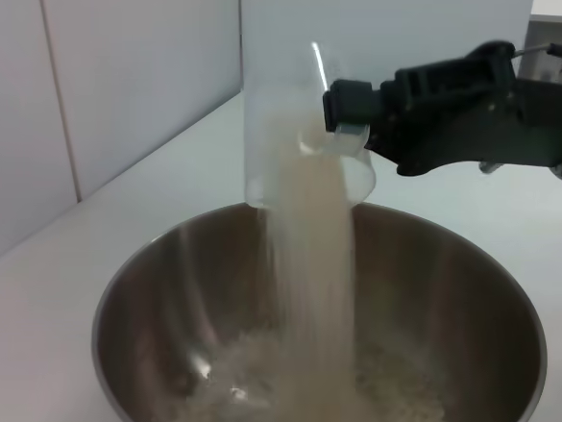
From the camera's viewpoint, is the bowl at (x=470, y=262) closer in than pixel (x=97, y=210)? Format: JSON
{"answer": true}
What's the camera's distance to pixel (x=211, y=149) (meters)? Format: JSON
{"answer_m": 0.680}
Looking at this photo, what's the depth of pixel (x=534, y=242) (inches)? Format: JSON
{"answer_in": 20.2}
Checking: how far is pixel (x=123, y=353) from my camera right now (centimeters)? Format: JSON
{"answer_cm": 30.0}
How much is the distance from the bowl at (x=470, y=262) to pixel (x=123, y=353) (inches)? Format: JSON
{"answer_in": 7.8}
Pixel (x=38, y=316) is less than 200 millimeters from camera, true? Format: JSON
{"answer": false}
